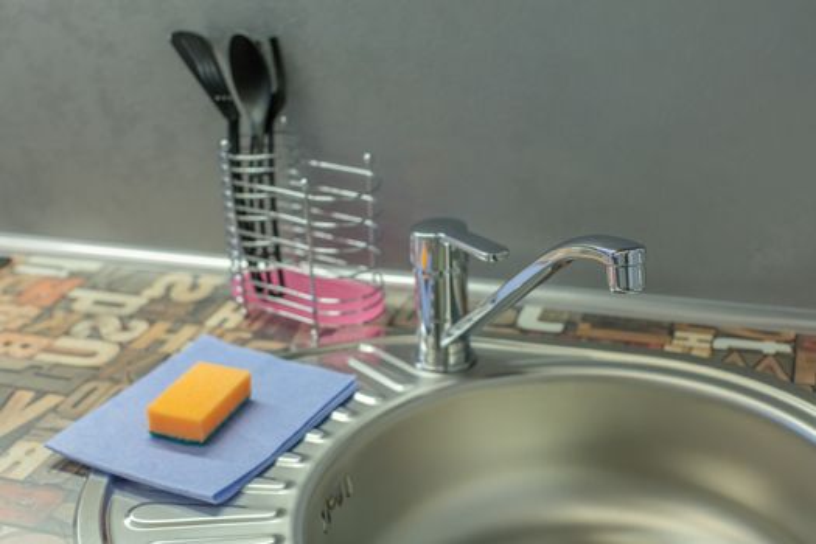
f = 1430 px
Determine the physical width of the chrome wire utensil holder. In mm, please. Tell me briefly.
Answer:
The physical width of the chrome wire utensil holder comes out to 152 mm.
What's the distance to the faucet handle lever from the camera position (mm)? Tell me briefly.
Answer:
Looking through the camera, the faucet handle lever is about 1122 mm away.
